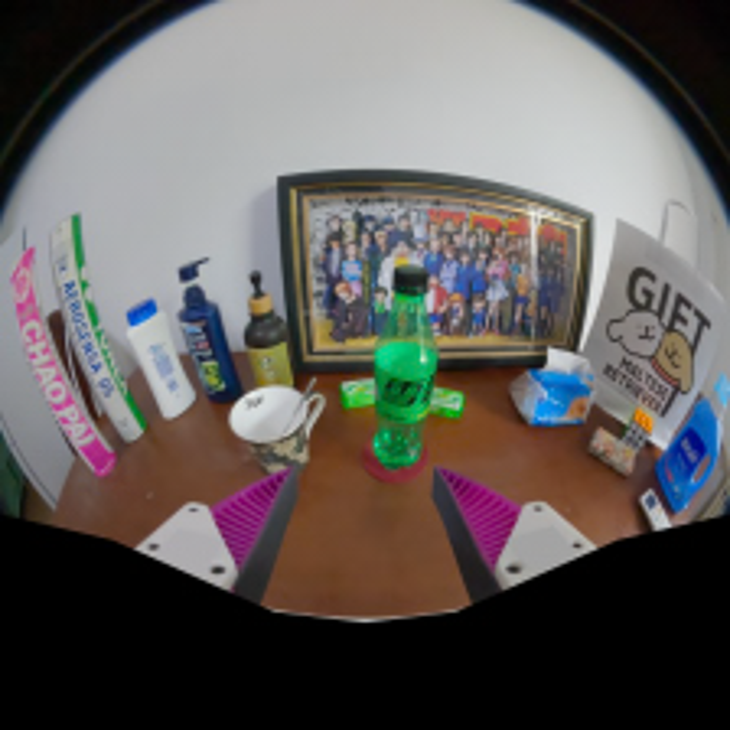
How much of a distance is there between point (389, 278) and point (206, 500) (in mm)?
437

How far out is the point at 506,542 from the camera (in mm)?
75

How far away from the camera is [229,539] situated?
81 millimetres

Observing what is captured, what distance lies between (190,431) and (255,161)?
1.599 feet

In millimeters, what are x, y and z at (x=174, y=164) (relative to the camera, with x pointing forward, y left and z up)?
(355, 385, 402)

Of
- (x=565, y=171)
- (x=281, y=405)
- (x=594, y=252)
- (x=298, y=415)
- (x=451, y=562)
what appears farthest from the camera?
(x=594, y=252)

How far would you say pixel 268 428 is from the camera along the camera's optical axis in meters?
0.351

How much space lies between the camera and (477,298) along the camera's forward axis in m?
0.477

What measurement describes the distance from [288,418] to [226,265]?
35.2 centimetres

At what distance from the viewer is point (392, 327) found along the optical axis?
25.0 cm

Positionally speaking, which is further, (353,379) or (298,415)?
(353,379)

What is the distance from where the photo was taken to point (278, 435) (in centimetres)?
35.4

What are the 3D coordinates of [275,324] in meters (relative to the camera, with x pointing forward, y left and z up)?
(0.411, 0.135, 0.060)

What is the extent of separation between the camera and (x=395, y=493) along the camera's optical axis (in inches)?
12.78

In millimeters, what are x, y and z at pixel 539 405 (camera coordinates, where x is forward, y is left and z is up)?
(382, -271, -65)

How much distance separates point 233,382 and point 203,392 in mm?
97

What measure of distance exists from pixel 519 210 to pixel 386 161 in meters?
0.255

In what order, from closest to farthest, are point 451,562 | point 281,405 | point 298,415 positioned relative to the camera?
1. point 451,562
2. point 298,415
3. point 281,405

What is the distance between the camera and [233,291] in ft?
1.729

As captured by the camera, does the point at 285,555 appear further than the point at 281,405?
No

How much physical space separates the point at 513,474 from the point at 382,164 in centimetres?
53.4

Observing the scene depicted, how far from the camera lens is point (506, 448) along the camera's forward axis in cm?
37.1

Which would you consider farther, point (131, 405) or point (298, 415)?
point (131, 405)
